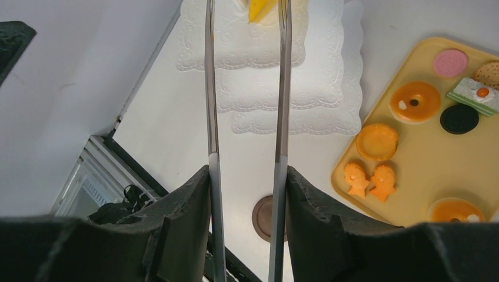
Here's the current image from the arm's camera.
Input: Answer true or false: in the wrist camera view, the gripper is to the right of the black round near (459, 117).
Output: False.
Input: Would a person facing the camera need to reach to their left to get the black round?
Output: Yes.
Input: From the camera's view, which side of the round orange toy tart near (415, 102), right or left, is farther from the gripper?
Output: Right.
